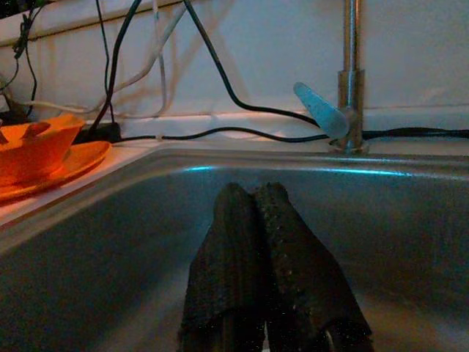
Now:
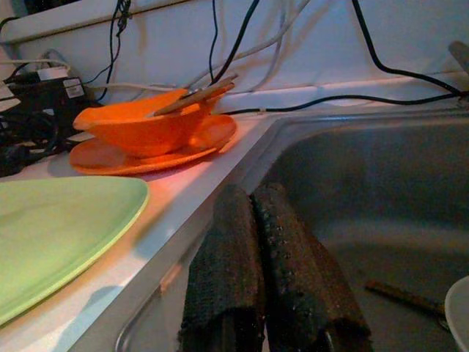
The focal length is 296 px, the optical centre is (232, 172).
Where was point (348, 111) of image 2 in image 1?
[230, 146]
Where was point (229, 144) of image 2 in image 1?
[87, 178]
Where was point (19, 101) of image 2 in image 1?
out of view
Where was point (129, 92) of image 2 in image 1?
[51, 110]
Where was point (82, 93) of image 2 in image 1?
[7, 109]
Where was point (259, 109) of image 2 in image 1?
[155, 136]
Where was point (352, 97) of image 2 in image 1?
[241, 129]
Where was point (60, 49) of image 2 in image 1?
out of view
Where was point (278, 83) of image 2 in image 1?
[177, 111]
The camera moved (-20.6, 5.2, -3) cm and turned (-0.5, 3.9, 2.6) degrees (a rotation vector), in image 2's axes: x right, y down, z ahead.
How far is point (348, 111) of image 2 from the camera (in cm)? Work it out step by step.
In image 1: (230, 146)
Lens distortion: small
With the camera's turn undone = (230, 146) rotated by (0.5, -3.9, -2.6) degrees = (209, 144)
Parallax in x = 209 - 348 = -139 px
Pixels from centre = 209 - 232 = -23 px
Depth = (focal length · move right - pixels from centre · move ahead) / parallax = (296 · (-20.6) - (-23) · (-3)) / (-139) = (-6097.6 - 69) / (-139) = -6166.6 / (-139) = 44.4 cm
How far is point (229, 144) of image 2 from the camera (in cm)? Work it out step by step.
In image 1: (87, 178)
Lens distortion: small
With the camera's turn undone = (87, 178) rotated by (0.5, -3.9, -2.6) degrees = (62, 183)
Parallax in x = 62 - 229 = -167 px
Pixels from centre = 62 - 232 = -170 px
Depth = (focal length · move right - pixels from centre · move ahead) / parallax = (296 · (-20.6) - (-170) · (-3)) / (-167) = (-6097.6 - 510) / (-167) = -6607.6 / (-167) = 39.6 cm
